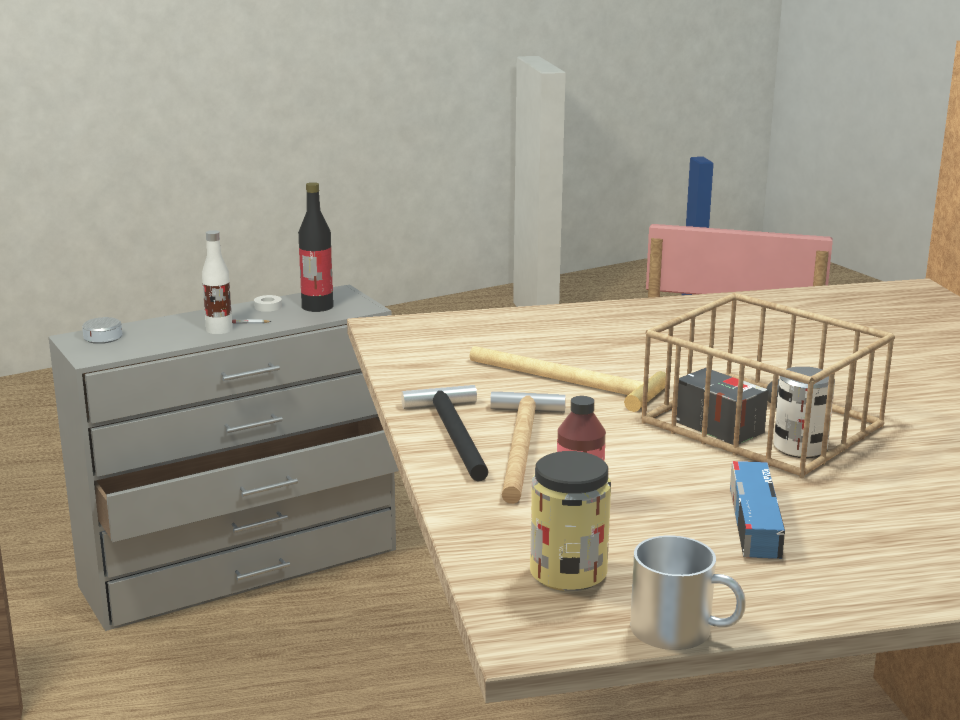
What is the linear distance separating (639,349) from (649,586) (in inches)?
34.54

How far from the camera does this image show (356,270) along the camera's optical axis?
5111 mm

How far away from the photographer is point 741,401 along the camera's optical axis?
185.0 centimetres

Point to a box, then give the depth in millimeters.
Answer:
(756,510), 1644 millimeters

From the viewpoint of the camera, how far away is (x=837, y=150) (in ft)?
18.469

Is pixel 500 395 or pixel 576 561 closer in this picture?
pixel 576 561

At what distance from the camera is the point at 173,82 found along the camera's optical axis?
4.525m

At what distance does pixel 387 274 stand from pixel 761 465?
353.1cm

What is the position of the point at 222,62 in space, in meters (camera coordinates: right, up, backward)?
(-0.869, 1.004, -4.589)

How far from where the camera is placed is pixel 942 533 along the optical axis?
5.491ft

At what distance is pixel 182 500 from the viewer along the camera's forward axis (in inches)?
118.75

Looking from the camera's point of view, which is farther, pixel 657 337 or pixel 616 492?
pixel 657 337

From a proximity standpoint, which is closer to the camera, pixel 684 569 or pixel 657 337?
pixel 684 569

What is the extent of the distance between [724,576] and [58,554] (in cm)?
243.1

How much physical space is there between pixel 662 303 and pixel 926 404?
1.872 ft

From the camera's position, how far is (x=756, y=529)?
1.602 meters

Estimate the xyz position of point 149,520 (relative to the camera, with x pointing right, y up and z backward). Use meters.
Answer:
(-0.727, -0.353, -2.990)

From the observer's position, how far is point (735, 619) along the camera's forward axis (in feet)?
4.690
